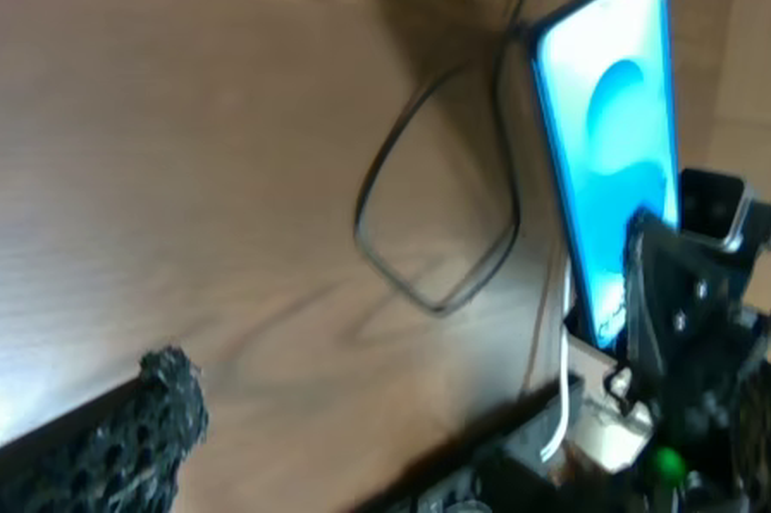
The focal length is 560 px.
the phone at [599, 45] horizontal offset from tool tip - Right 48 millimeters
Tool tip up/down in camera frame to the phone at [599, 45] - Up
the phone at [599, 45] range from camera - 204 millimeters
